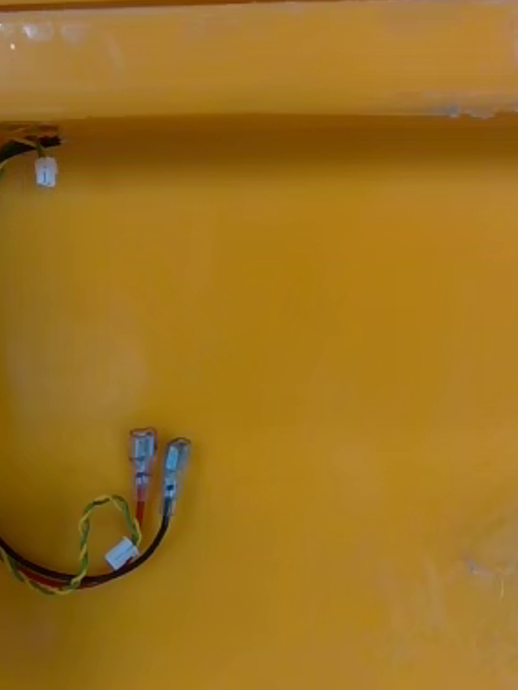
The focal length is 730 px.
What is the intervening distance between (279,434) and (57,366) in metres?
0.063

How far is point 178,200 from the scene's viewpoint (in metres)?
0.184

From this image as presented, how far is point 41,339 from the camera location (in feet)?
0.654

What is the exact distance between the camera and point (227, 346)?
0.194 m

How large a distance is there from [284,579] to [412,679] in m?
0.056

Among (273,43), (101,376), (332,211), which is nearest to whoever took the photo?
(273,43)

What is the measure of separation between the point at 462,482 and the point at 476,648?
0.197 feet

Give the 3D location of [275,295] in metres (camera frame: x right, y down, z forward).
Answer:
(0.004, -0.013, 0.189)

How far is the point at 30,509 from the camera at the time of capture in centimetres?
21.6

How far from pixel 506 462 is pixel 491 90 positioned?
0.390 feet

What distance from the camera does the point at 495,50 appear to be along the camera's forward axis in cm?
10.6

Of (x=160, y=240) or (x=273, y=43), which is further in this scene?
(x=160, y=240)

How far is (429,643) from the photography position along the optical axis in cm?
21.8

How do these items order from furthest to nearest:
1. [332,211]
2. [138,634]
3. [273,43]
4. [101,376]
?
[138,634] → [101,376] → [332,211] → [273,43]

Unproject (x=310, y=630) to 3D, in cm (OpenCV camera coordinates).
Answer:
(1.6, 8.9, 22.1)

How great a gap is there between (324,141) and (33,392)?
0.340 ft

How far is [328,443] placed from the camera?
201mm

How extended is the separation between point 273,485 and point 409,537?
43 mm

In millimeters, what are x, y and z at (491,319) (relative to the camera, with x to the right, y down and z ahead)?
(61, -7, 185)

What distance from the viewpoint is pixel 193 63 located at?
4.39 inches

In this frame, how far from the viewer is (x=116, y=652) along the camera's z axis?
0.757 feet

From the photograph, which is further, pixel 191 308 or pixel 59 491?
pixel 59 491
